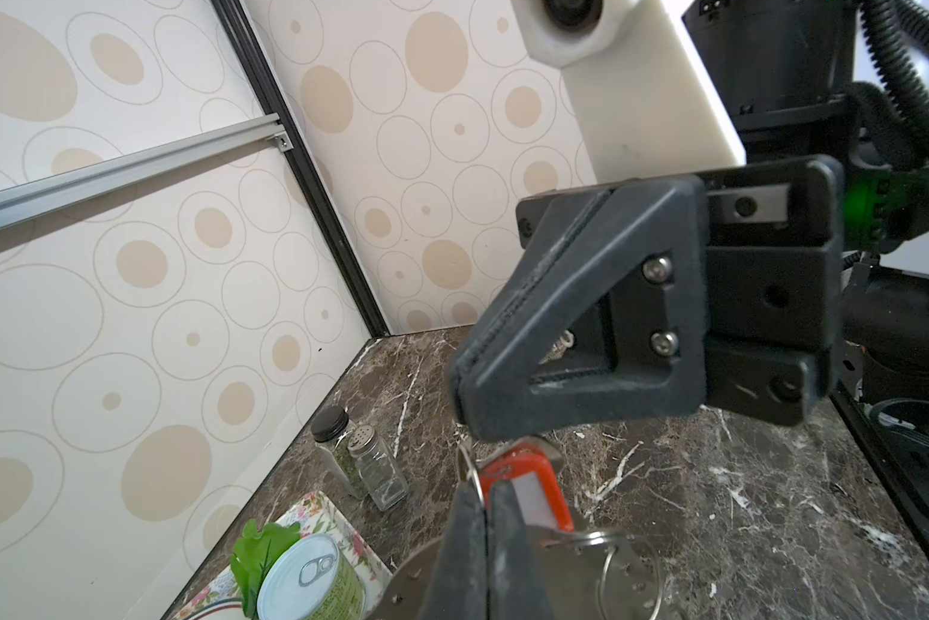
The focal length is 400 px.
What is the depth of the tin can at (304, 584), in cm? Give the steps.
Real span ≈ 8.8 cm
Edge pixels: (262, 584), (362, 584)
Apparent span = 362 - 262 = 100 px
Distance = focal length · real span / apparent span = 400 · 8.8 / 100 = 35.2 cm
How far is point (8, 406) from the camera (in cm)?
39.5
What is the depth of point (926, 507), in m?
0.30
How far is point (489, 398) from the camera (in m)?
0.09
